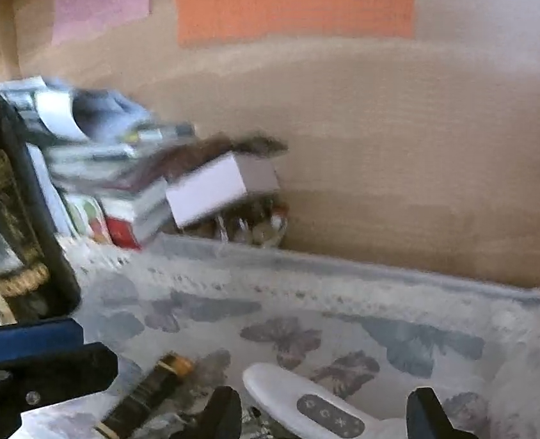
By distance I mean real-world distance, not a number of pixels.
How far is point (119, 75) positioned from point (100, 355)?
13.33 inches

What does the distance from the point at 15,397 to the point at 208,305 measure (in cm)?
20.8

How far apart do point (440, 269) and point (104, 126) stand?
1.090 ft

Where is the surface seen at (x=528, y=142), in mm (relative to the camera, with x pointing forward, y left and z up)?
(259, -196, 71)

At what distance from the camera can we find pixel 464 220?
308 millimetres

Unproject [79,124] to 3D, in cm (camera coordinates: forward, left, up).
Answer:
(29.4, 15.7, 8.4)

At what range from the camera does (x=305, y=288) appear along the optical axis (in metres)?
0.300

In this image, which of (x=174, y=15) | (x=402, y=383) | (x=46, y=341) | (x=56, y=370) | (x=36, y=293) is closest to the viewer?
(x=56, y=370)

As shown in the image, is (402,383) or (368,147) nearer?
(402,383)

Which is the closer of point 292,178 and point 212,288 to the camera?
point 212,288

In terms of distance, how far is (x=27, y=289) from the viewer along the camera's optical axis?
0.934 ft

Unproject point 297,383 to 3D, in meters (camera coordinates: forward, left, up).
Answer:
(0.206, -0.014, -0.091)

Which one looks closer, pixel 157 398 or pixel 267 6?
pixel 157 398

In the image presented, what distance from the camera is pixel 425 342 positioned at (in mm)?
246

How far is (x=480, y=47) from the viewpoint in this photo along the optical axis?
9.69 inches

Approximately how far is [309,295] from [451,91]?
195 millimetres

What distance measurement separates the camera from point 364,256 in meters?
0.360

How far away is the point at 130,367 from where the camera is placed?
0.821ft

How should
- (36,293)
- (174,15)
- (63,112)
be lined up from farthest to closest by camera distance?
(174,15)
(36,293)
(63,112)

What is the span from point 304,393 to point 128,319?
0.535 feet

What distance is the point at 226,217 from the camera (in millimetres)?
324

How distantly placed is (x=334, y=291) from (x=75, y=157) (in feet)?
0.789

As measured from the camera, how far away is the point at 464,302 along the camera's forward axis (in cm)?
26.5
